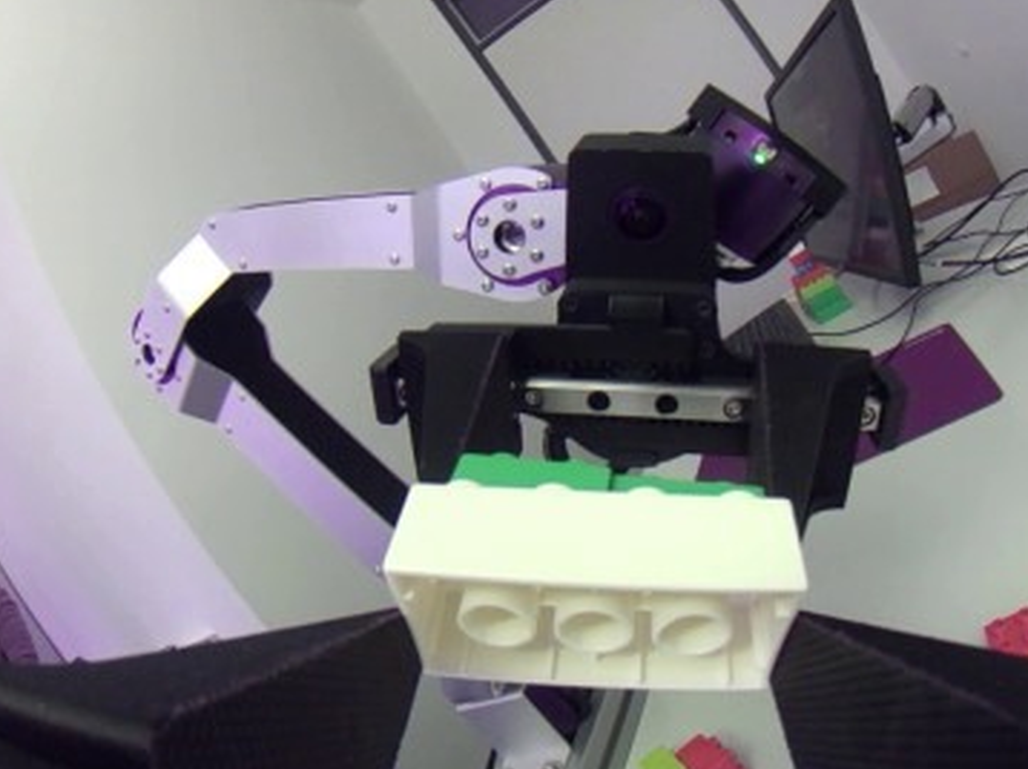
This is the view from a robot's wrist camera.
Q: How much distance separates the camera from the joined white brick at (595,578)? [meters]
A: 0.094 meters
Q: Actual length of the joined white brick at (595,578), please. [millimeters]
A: 65 millimeters
